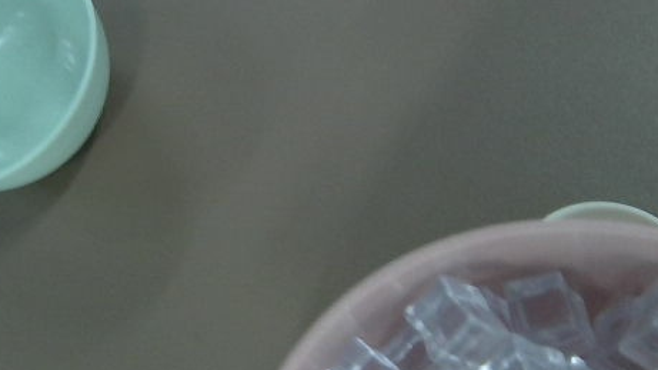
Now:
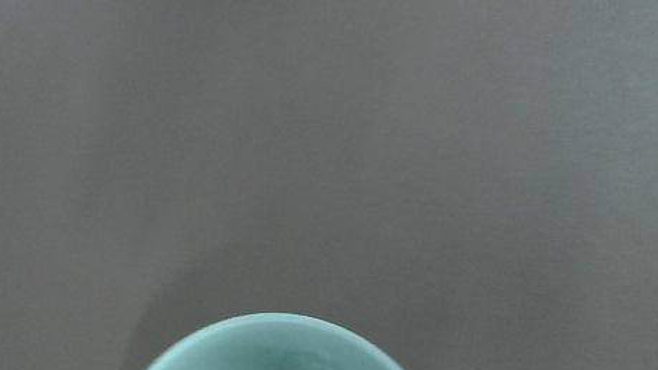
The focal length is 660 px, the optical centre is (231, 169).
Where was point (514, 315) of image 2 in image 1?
[229, 19]
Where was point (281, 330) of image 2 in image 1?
out of view
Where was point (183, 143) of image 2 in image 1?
out of view
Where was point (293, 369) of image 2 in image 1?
[43, 11]
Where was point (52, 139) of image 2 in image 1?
out of view
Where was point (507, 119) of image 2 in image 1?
out of view
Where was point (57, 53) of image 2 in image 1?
out of view
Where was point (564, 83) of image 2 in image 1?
out of view
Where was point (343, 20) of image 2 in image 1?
out of view
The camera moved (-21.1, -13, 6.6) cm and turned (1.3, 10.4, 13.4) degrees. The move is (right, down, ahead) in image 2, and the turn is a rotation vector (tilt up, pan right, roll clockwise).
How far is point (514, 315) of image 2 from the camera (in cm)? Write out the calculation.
Same point in image 1: (229, 19)
Lens distortion: small
Without the rotation = (229, 19) rotated by (-1.3, -10.4, -13.4) degrees = (75, 50)
Shift in x = 75 − 514 = -439 px
Pixels from centre = 75 − 231 = -156 px
Depth = (focal length × move right − pixels from centre × move ahead) ÷ shift = (660 × (-21.1) − (-156) × 6.6) ÷ (-439) = (-13926 − (-1029.6)) ÷ (-439) = -12896.4 ÷ (-439) = 29.4 cm
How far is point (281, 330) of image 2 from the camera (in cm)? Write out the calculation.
Same point in image 1: out of view, so can't triangulate
Estimated depth ≈ 26.1 cm
